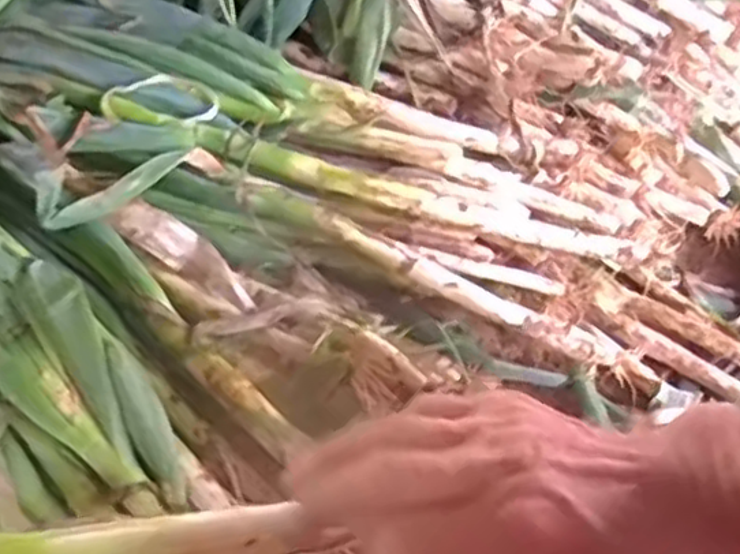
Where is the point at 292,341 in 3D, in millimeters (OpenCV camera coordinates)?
(-68, 57, 779)

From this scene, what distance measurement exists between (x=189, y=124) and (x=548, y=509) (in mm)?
677

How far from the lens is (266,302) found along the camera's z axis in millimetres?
826

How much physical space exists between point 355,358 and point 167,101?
1.172 ft

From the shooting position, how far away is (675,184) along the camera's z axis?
3.465 feet

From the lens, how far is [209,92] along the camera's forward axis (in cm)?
91.4

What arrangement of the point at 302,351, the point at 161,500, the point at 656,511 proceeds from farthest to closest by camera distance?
the point at 302,351 → the point at 161,500 → the point at 656,511

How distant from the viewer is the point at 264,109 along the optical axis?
2.994ft

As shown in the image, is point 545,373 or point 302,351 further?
point 545,373

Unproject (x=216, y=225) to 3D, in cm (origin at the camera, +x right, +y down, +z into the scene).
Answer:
(-15.5, -5.2, 88.4)

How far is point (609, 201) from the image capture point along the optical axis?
1009 millimetres

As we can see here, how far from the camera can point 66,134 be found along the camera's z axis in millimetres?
859

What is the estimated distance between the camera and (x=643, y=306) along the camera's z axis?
995mm

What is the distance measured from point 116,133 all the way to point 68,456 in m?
0.343

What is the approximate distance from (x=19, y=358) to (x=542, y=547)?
0.480 m

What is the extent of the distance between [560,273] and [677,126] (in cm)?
28.3

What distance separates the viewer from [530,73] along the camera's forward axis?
100.2 cm

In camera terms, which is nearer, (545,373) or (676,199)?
(545,373)

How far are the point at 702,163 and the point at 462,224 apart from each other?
34.4cm

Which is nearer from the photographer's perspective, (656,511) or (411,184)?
(656,511)

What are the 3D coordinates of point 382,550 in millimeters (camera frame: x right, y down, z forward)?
(5, 96, 311)

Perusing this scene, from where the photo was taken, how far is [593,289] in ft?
3.352

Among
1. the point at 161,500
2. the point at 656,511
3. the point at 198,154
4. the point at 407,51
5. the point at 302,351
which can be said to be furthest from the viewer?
the point at 407,51
